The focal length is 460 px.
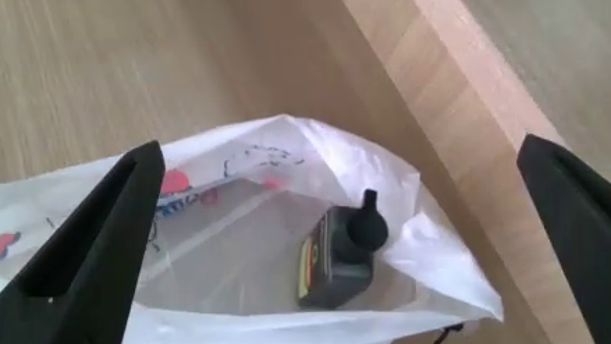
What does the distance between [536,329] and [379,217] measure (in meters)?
0.272

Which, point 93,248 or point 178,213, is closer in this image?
point 93,248

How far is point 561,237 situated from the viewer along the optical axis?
0.329 ft

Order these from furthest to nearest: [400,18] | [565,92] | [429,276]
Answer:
[400,18], [429,276], [565,92]

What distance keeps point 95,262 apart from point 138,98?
41.0 centimetres

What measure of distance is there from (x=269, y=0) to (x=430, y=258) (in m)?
0.384

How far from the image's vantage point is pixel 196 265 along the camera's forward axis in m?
0.401

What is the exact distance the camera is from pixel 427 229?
311 mm

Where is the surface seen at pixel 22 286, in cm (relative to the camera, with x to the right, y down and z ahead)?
(-4.7, 1.9, 7.5)

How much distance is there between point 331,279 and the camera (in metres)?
0.328

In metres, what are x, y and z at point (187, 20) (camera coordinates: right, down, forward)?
(-0.134, -0.172, 0.513)

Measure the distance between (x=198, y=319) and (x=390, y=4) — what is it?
38.5cm

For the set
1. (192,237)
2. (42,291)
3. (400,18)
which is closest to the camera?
(42,291)

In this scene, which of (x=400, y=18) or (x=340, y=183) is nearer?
(x=340, y=183)

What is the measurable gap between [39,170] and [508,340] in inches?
18.72

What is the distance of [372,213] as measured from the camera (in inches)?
12.57

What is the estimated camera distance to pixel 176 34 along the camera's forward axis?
1.645 feet

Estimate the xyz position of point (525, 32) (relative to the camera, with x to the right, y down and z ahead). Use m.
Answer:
(0.114, -0.072, 0.236)

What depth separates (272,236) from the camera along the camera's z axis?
42.8 cm

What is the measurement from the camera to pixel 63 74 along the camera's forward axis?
448 mm

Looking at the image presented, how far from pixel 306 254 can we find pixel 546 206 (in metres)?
0.300

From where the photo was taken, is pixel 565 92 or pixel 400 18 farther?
pixel 400 18

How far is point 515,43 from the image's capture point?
230 millimetres
